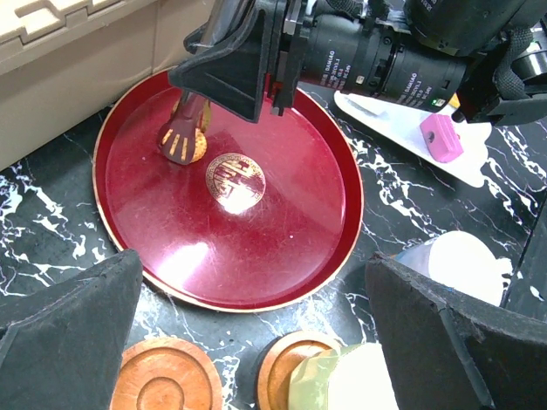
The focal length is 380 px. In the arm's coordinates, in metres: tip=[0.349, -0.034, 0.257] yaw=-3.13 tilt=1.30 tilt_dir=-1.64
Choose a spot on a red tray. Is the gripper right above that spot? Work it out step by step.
Red tray: pixel (245, 248)
Where the gripper would land: (178, 326)
Offset right in the image ≈ 0.064 m
Offset up in the image ≈ 0.083 m
Image right, in the arm's axes = (cos(yaw), sin(yaw)) = (cos(-3.13), sin(-3.13)) = (-1.000, -0.012)
Image up, in the arm's axes = (-sin(yaw), cos(yaw)) = (0.012, -1.000)
Move = offset right × image right + offset up × image up = 0.064 × (-1.000, -0.012) + 0.083 × (0.012, -1.000) = (-0.063, -0.084) m
Goal = tip + move = (0.349, -0.034) + (-0.063, -0.084) = (0.286, -0.118) m
Length of the move = √((-0.063)² + (-0.084)²) = 0.105 m
Lined up (within 0.02 m)? 0.105 ≥ 0.02, so no
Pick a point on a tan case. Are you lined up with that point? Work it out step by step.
Tan case: pixel (11, 65)
Where the gripper would land: (178, 326)
Offset right in the image ≈ -0.137 m
Offset up in the image ≈ 0.138 m
Image right, in the arm's axes = (cos(yaw), sin(yaw)) = (cos(-3.13), sin(-3.13)) = (-1.000, -0.012)
Image up, in the arm's axes = (-sin(yaw), cos(yaw)) = (0.012, -1.000)
Move = offset right × image right + offset up × image up = -0.137 × (-1.000, -0.012) + 0.138 × (0.012, -1.000) = (0.139, -0.136) m
Goal = tip + move = (0.349, -0.034) + (0.139, -0.136) = (0.488, -0.170) m
Length of the move = √(0.139² + (-0.136)²) = 0.194 m
Lined up (within 0.02 m)? 0.194 ≥ 0.02, so no
